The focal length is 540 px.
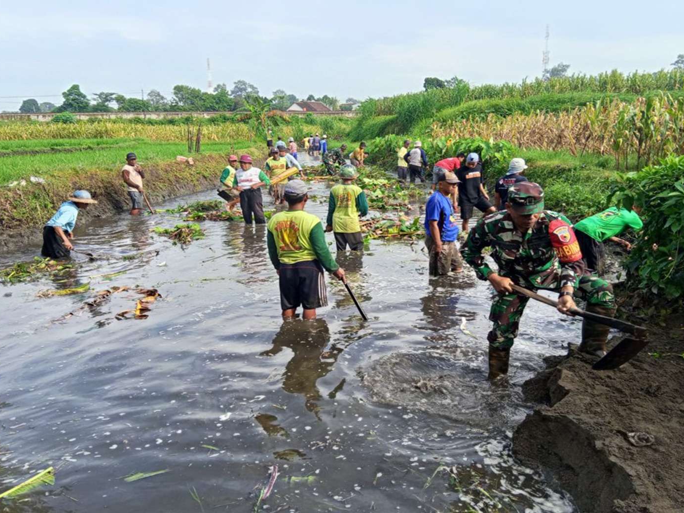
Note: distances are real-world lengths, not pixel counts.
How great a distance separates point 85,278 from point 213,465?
21.0 feet

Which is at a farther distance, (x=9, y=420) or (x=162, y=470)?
(x=9, y=420)

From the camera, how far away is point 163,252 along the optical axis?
1128cm

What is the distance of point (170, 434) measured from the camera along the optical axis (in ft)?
14.3

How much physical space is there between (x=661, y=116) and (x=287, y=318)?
1119 cm

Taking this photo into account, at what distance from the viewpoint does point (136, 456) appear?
4.05 metres

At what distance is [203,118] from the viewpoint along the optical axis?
52051mm

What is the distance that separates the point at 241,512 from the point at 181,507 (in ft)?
1.29

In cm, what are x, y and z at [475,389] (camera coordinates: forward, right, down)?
(491, 121, 121)

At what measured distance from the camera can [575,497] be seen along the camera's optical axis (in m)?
3.38

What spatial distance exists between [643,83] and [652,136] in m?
21.1

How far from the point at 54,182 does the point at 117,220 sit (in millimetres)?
2003

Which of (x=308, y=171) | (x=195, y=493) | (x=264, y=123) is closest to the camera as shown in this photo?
(x=195, y=493)

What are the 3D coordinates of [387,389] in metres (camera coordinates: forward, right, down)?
(5.04, 0.43, 1.24)

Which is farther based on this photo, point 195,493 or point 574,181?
point 574,181

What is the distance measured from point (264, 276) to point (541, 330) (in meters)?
4.66

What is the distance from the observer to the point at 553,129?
19259 millimetres

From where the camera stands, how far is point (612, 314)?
4.57 meters

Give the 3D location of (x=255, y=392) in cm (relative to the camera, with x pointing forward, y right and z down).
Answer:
(506, -81, 127)

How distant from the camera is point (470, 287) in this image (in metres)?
8.21

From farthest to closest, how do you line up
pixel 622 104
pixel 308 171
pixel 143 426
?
1. pixel 308 171
2. pixel 622 104
3. pixel 143 426

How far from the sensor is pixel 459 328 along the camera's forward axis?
652 cm

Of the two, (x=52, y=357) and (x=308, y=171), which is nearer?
(x=52, y=357)
